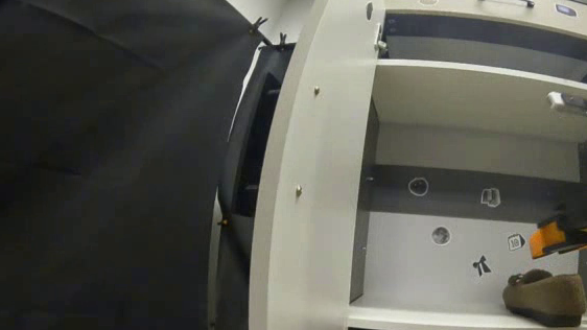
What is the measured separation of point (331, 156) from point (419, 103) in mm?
413

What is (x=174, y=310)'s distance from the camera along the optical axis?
90.6cm

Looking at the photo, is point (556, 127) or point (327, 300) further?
point (556, 127)

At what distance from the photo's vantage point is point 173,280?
3.067ft

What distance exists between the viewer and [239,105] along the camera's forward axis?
1.329 m

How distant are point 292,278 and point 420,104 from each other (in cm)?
56.2

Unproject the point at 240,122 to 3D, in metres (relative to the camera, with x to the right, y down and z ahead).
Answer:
(-0.210, -0.189, 1.288)

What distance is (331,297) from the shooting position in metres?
0.352

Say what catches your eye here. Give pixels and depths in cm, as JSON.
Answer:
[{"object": "shelf", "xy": [478, 91], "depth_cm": 56.0}, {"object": "brown shoe", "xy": [546, 297], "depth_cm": 33.4}]

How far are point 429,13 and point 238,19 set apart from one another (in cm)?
93.0

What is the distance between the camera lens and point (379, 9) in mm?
561

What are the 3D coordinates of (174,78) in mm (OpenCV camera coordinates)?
(-400, -328, 1009)

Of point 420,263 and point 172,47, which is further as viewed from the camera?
point 172,47

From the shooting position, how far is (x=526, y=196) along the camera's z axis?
0.610 metres

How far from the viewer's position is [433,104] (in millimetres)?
663

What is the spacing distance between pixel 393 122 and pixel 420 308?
49.4 cm

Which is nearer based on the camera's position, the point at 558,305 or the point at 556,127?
the point at 558,305

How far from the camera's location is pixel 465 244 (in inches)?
24.80
